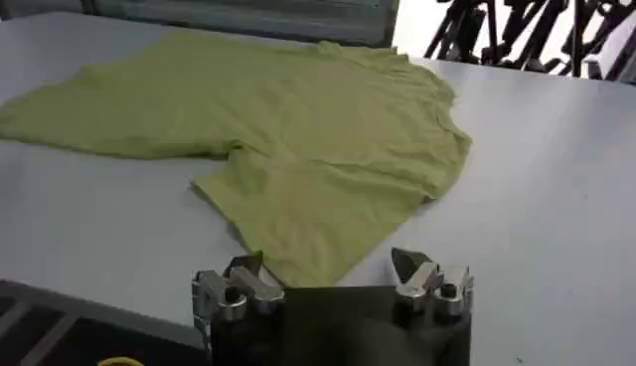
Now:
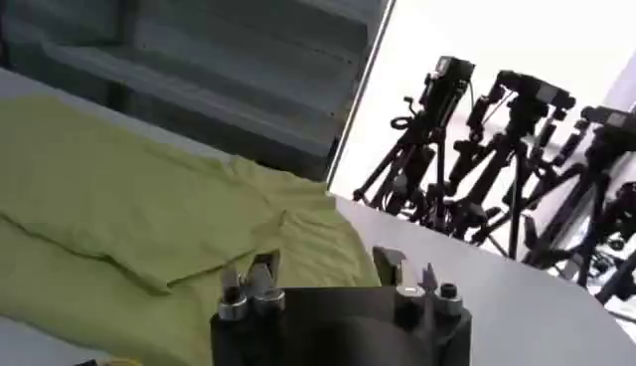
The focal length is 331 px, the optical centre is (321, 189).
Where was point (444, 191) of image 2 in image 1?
[499, 53]
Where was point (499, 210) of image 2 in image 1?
[559, 61]
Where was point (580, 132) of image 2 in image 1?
out of view
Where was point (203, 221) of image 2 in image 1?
[326, 78]
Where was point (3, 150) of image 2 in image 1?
[189, 62]
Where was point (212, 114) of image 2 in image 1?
[274, 30]
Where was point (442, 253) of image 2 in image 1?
[500, 77]
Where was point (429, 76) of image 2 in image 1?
out of view
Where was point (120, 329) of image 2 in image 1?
[317, 121]
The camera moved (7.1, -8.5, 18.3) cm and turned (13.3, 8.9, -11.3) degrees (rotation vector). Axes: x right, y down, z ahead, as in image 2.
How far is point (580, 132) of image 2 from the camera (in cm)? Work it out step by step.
In image 1: out of view, so can't triangulate
Depth by eye ≈ 110.2 cm
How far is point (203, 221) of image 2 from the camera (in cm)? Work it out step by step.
In image 1: (326, 78)
Lens distortion: small
Without the rotation = (326, 78) rotated by (-13.3, -8.9, 11.3) degrees = (289, 156)
Parallax in x = 289 − 203 = 86 px
Pixels from centre = 289 − 321 = -32 px
Depth = (focal length × move right − pixels from centre × move ahead) ÷ parallax = (331 × 7.1 − (-32) × 18.3) ÷ 86 = (2350.1 − (-585.6)) ÷ 86 = 2935.7 ÷ 86 = 34.1 cm
